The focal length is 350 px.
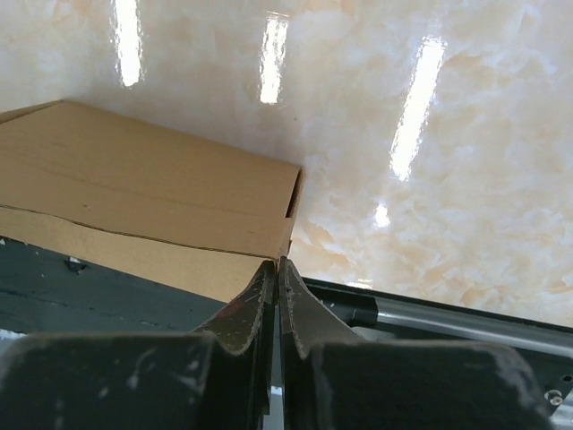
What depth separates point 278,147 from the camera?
0.799 ft

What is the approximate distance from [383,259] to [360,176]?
0.073m

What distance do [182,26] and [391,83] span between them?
0.135 m

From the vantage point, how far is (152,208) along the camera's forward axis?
0.173 metres

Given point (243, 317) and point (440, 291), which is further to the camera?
point (440, 291)

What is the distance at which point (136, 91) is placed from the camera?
23.8 centimetres

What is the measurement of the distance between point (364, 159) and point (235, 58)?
10.7 centimetres

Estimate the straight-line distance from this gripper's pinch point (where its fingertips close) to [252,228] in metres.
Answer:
0.031

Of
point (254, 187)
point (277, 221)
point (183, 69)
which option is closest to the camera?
point (277, 221)

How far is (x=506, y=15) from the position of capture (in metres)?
0.193

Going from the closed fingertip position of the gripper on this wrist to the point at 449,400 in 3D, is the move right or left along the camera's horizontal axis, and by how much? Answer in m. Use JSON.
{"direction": "right", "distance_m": 0.018}

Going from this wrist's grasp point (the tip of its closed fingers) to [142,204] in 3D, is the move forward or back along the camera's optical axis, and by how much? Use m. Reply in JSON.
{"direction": "forward", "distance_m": 0.024}

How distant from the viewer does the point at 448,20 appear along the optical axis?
0.197 meters

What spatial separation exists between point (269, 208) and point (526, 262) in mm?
207

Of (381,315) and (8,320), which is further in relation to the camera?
(8,320)

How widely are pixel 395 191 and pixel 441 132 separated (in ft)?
0.161

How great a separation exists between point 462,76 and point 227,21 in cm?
14.6

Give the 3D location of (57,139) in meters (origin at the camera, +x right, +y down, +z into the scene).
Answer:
(-0.133, -0.046, 0.203)

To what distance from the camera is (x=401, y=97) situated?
0.719 ft

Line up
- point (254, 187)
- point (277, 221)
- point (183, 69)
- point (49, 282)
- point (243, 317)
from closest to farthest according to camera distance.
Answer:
point (243, 317)
point (277, 221)
point (254, 187)
point (183, 69)
point (49, 282)

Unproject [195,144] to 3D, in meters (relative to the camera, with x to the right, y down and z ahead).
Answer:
(-0.061, -0.049, 0.236)

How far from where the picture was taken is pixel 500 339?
11.31 inches

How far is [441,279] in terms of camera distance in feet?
0.910

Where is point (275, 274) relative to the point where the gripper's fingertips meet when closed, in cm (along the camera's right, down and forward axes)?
(0.0, 0.0, -2.4)

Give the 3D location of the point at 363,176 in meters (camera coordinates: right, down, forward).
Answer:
(0.054, -0.029, 0.246)

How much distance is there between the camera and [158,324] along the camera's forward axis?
33.0 centimetres
